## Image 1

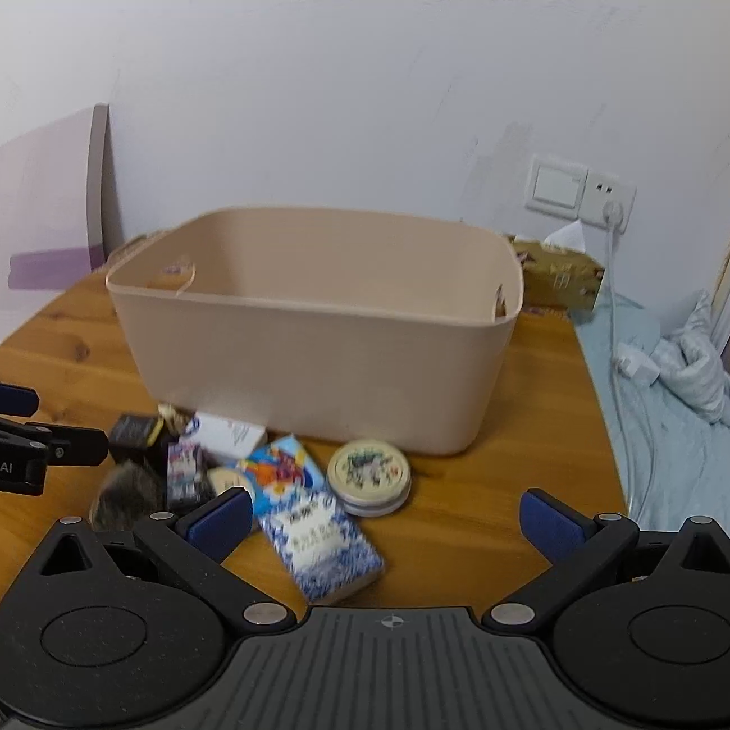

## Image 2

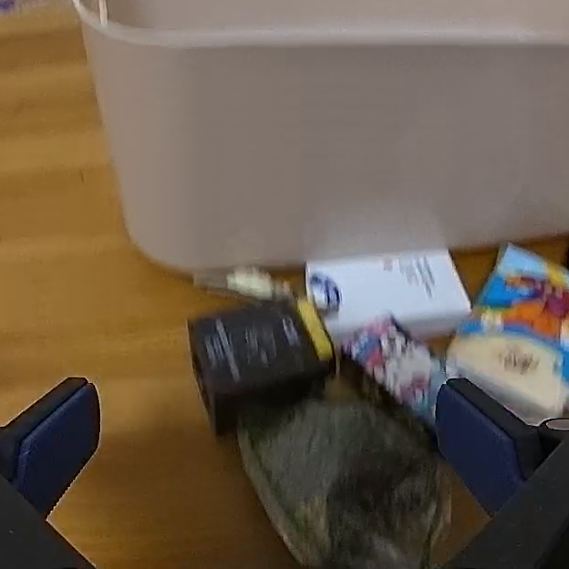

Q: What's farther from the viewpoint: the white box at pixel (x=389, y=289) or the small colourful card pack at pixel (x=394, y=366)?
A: The white box is the farther one.
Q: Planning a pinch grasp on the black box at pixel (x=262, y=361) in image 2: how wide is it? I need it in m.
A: Roughly 0.040 m.
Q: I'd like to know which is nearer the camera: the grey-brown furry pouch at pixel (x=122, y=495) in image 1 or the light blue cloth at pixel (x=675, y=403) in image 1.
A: The grey-brown furry pouch is nearer the lens.
